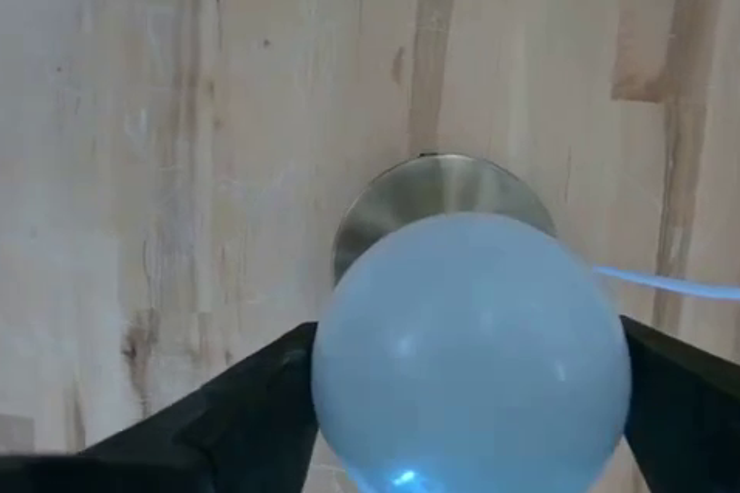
How far are the gripper fingertips from the bulb?
Answer:
approx. 2.7 centimeters
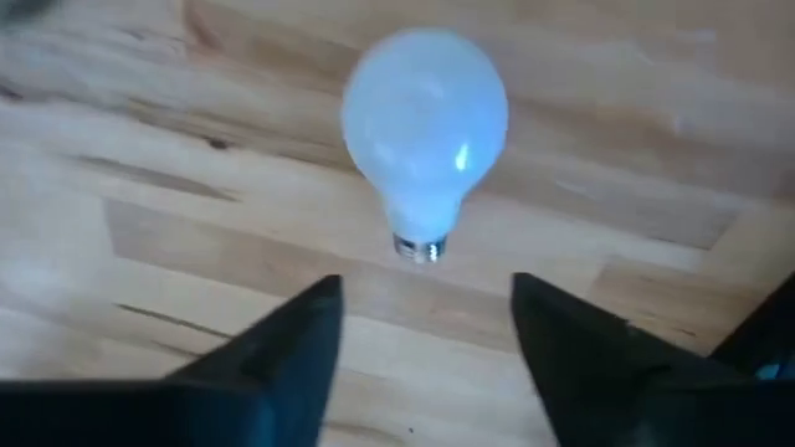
How far are the gripper fingertips from the lightbulb?
Answer:
approx. 5.7 centimeters
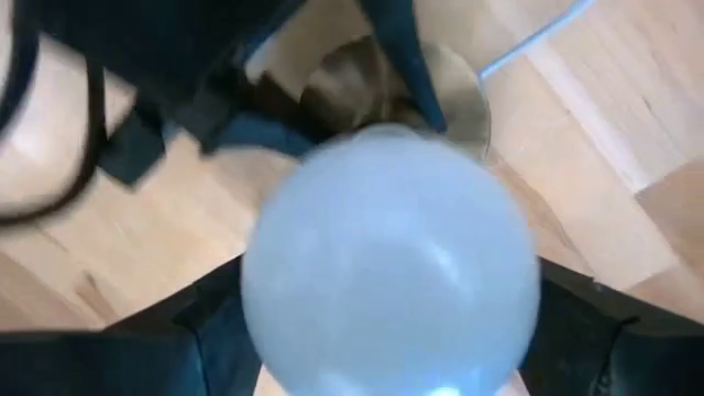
How far are the gripper fingertips from the white globe?
Answer:
approx. 4.7 centimeters
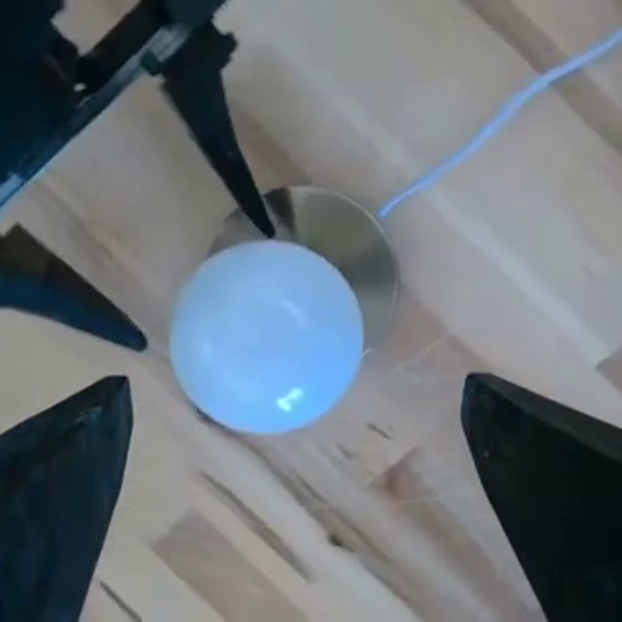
How far are the gripper fingertips from the bulb at pixel (266, 334)?
Answer:
approx. 6.0 centimeters
